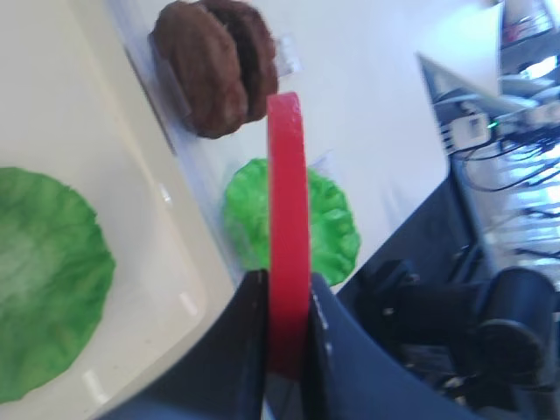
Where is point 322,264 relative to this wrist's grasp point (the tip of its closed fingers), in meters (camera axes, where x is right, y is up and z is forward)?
(0.031, -0.029, 0.208)

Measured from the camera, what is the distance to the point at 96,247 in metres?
0.256

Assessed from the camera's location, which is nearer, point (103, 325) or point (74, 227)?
point (74, 227)

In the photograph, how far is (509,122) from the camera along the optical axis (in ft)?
3.689

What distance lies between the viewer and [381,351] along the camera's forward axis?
0.258 ft

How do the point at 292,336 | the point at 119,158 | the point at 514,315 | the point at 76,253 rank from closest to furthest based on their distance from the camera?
the point at 292,336
the point at 76,253
the point at 119,158
the point at 514,315

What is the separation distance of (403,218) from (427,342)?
0.159 m

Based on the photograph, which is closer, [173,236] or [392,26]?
[173,236]

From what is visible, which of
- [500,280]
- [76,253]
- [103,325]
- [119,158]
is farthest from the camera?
[500,280]

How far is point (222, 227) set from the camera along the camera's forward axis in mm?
335

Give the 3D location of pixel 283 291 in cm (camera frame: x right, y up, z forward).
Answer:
(0.0, -2.2, 9.4)

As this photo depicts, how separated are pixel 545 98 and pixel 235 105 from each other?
1.308 m

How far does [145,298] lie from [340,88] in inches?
12.47

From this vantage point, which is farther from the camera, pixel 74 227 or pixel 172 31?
pixel 172 31

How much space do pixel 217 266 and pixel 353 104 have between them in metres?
0.282

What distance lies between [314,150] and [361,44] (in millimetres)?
178

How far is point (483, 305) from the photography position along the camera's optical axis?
427 millimetres

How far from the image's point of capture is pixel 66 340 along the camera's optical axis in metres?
0.235

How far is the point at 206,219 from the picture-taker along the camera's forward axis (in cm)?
32.1

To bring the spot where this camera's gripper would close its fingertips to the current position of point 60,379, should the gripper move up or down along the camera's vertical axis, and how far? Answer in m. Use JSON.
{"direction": "down", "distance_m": 0.081}

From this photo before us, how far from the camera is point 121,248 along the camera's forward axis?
28.6 centimetres

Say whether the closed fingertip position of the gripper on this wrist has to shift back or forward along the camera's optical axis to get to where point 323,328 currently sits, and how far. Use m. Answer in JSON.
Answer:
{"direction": "back", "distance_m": 0.035}

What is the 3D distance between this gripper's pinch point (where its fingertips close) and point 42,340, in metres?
0.172

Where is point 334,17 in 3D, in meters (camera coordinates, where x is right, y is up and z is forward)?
(0.062, 0.201, 0.498)

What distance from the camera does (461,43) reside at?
914mm

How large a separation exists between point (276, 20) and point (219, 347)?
1.313 ft

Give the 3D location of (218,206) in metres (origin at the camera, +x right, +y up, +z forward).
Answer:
(-0.049, -0.013, 0.336)
